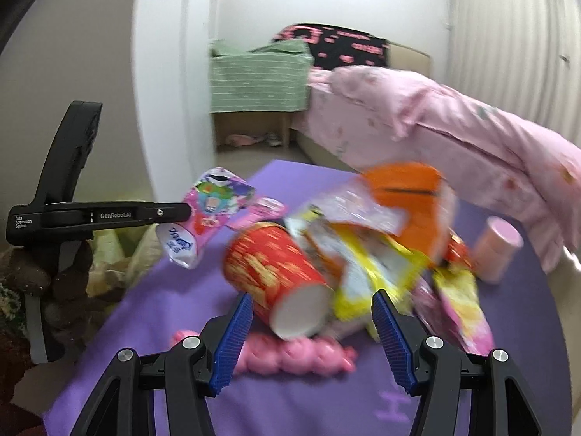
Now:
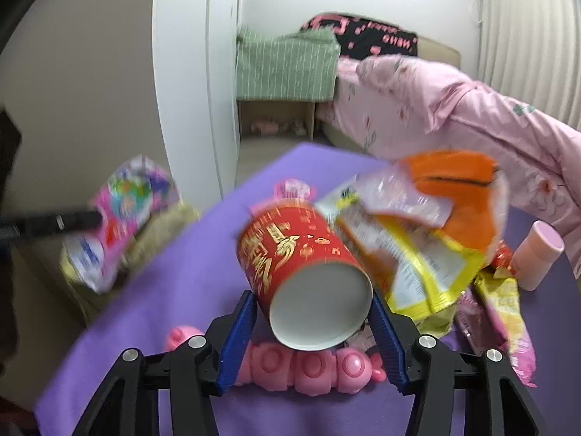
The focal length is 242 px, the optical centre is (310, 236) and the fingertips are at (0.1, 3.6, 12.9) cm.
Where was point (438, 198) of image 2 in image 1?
[391, 207]
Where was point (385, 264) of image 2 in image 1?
[341, 266]
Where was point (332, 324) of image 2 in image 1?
[306, 321]
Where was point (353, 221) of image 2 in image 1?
[316, 232]
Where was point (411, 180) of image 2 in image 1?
[368, 192]
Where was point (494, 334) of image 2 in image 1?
[449, 321]
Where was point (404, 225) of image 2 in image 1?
[360, 232]
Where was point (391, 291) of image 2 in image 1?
[346, 288]
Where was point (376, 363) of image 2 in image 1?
[346, 350]
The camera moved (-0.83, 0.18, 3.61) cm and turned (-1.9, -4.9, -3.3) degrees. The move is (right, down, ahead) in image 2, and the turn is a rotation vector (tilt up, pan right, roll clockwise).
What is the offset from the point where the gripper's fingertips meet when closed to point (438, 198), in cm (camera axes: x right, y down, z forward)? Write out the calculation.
In image 1: (391, 207)
Lens distortion: too large to triangulate
Estimated depth ≈ 19.0 cm
Right of the camera ≈ 11.3 cm
Down from the camera ≈ -3.3 cm
Offset = (right, down, depth) - fingertips = (11.3, -3.3, 19.0) - (0.1, 3.6, 12.9) = (11.2, -6.9, 6.1) cm
Is that point where the fingertips would close? no
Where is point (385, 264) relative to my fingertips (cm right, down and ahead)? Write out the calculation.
In image 1: (341, 266)
Lens distortion: too large to triangulate
Estimated depth ≈ 13.9 cm
Right of the camera ≈ 4.5 cm
Down from the camera ≈ 1.7 cm
Offset = (right, down, depth) - fingertips = (4.5, 1.7, 13.9) - (0.1, 3.6, 12.9) = (4.4, -1.9, 1.0) cm
Is that point where the fingertips would close? maybe
